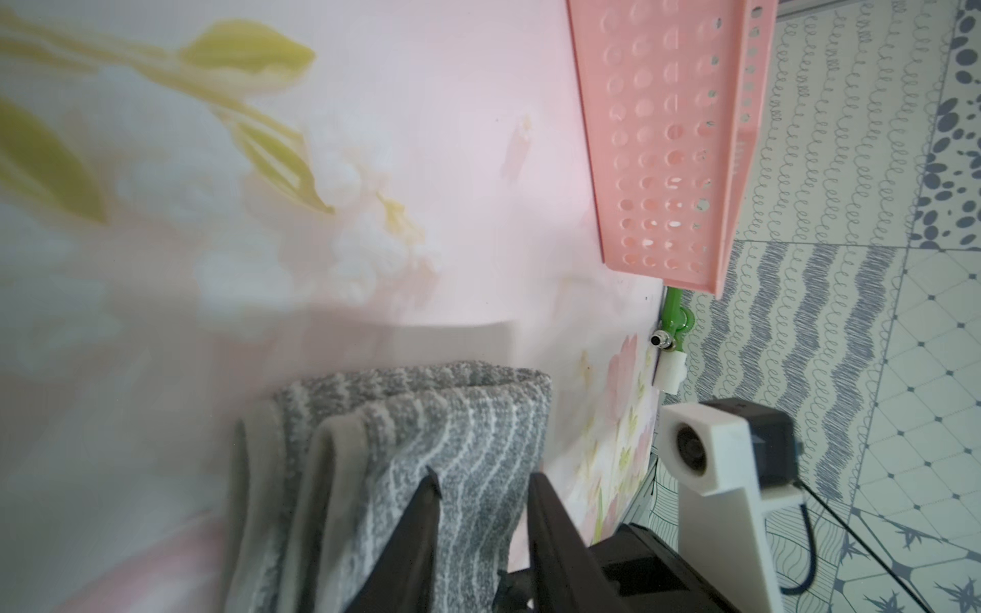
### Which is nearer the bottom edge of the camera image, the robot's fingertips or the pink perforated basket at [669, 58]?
The robot's fingertips are nearer the bottom of the camera image than the pink perforated basket at [669, 58].

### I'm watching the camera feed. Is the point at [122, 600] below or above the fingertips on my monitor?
In the image, the point at [122, 600] is below the fingertips.

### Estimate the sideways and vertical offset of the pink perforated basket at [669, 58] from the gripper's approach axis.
In the tool frame, pointing the fingers straight at the pink perforated basket at [669, 58] calls for a shift of 3.8 in right and 4.4 in up.

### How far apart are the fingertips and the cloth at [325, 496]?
About 1.7 in from the cloth at [325, 496].

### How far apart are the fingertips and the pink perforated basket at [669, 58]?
About 8.2 in from the pink perforated basket at [669, 58].

